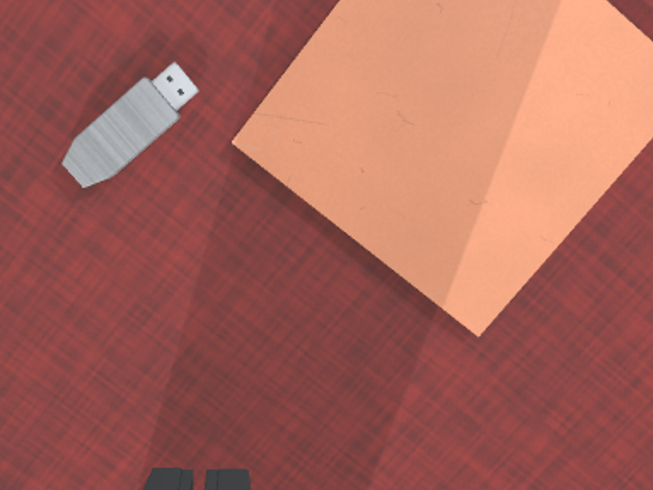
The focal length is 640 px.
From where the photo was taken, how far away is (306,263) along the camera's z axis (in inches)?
6.06

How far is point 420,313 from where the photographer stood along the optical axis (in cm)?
15.9

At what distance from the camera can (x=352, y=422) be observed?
16.3 cm

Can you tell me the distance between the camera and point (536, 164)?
15.3 cm

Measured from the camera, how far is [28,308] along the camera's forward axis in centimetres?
14.7

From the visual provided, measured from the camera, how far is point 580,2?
14.7 centimetres

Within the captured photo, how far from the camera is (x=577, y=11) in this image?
14.8 cm

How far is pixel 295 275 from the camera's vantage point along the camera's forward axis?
6.06 inches

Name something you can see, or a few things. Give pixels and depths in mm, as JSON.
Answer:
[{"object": "plug", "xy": [128, 127], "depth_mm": 138}, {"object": "tile", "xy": [464, 103], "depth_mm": 148}]
